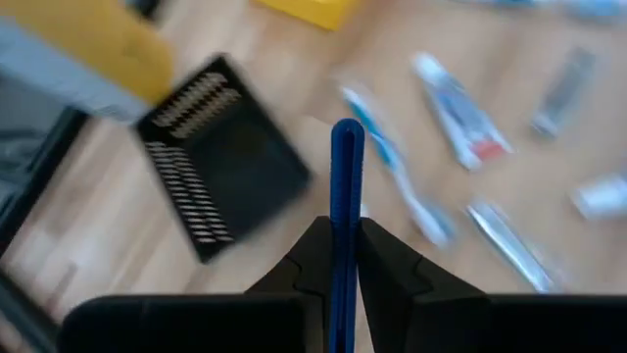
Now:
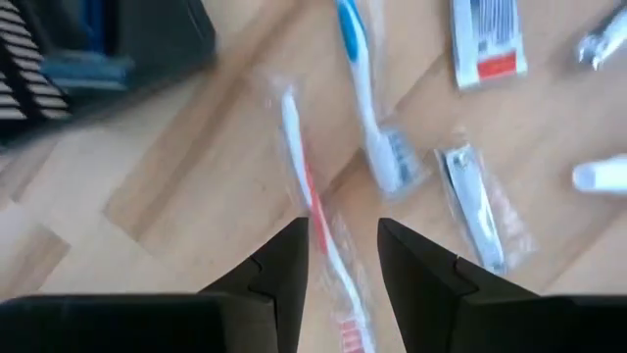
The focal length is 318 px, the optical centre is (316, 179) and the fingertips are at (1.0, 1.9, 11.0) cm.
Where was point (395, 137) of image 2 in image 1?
[433, 208]
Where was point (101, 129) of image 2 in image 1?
[245, 245]
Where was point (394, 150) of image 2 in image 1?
[435, 218]
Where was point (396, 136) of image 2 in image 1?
[433, 208]
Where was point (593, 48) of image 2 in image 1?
[542, 123]
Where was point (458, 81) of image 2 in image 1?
[467, 165]
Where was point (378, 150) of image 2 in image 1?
[424, 220]
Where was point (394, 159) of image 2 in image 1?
[436, 224]
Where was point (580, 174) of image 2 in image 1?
[579, 204]
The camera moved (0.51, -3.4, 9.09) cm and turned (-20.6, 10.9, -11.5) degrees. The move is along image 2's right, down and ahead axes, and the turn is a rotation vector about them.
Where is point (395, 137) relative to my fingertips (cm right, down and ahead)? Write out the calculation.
Match in image 1: (433, 208)
Lens distortion: small
Without the rotation = (433, 208) rotated by (20.6, -10.9, 11.5) degrees = (373, 110)
Disparity in y = 110 - 137 = -27 px
Pixels from centre = 110 - 179 = -69 px
Depth = (focal length * move down - pixels from centre * move ahead) / disparity = (318 * (-3.4) - (-69) * 9.09) / (-27) = (-1081.2 - (-627.21)) / (-27) = -453.99 / (-27) = 16.8 cm
Right of the camera = (x - centre x) * depth / focal length = (395 - 316) * 16.8 / 318 = 4.2 cm
Down from the camera = (y - centre y) * depth / focal length = (137 - 179) * 16.8 / 318 = -2.2 cm
From the fingertips = (right, down, depth) - fingertips = (4.2, -2.2, 16.8) - (1.0, 1.9, 11.0) = (3.2, -4.1, 5.8) cm
Is that point where the fingertips would close? no
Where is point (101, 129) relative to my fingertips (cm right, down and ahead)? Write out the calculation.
Match in image 1: (245, 245)
Lens distortion: small
Without the rotation = (245, 245) rotated by (20.6, -10.9, 11.5) degrees = (177, 107)
Disparity in x = 177 - 101 = 76 px
Pixels from centre = 177 - 316 = -139 px
Depth = (focal length * move right - pixels from centre * move ahead) / disparity = (318 * 0.51 - (-139) * 9.09) / 76 = (162.18 - (-1263.51)) / 76 = 1425.69 / 76 = 18.8 cm
Right of the camera: about -12.9 cm
Down from the camera: about -2.9 cm
From the fingertips = (right, down, depth) - fingertips = (-12.9, -2.9, 18.8) - (1.0, 1.9, 11.0) = (-13.9, -4.8, 7.8) cm
Is that point where the fingertips would close? no
